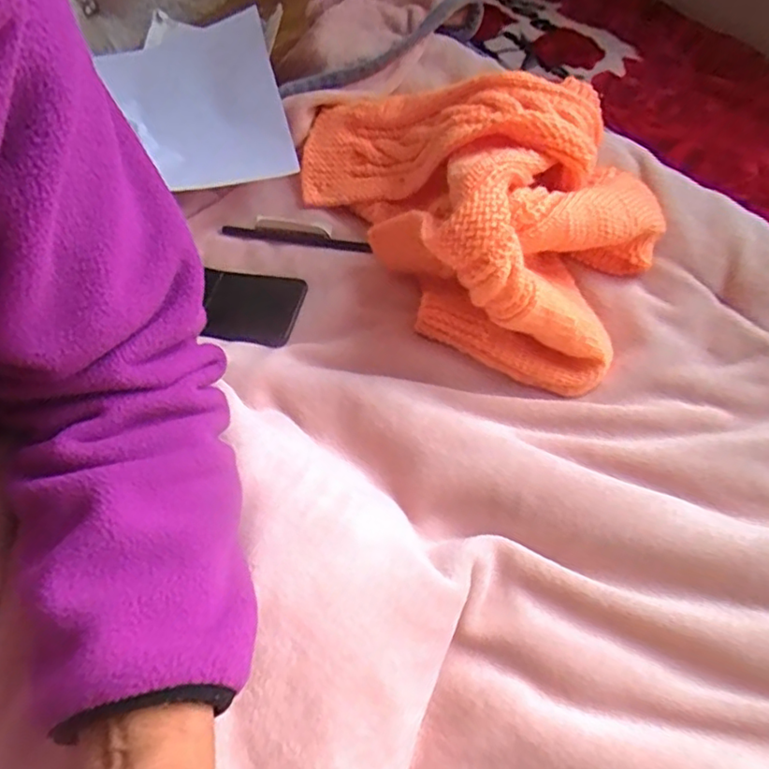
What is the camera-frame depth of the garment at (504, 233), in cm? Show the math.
Edges: (304, 203), (658, 203)
Actual size across the line of sight ≈ 28.7 cm
Apparent size = 658 − 304 = 354 px
Focal length ≈ 620 px
Depth = focal length × actual size ÷ apparent size = 620 × 28.7 ÷ 354 = 50.3 cm
